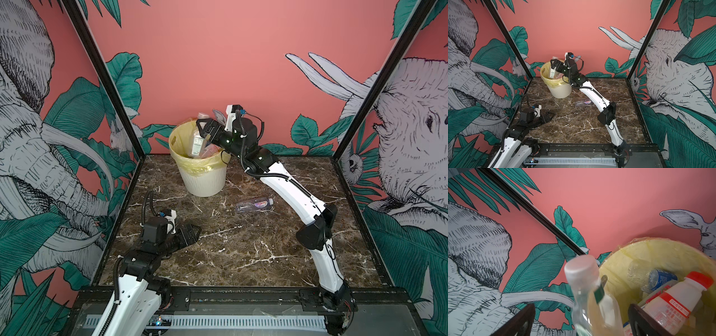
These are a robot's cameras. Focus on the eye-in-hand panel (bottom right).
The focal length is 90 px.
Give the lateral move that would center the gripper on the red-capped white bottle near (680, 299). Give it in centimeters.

17.9 cm right or so.

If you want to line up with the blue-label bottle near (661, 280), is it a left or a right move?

Right, that's it.

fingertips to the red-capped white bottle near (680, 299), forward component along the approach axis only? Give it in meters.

0.053 m from the fingertips.

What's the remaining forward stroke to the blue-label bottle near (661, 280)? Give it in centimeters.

It's 13.8 cm.

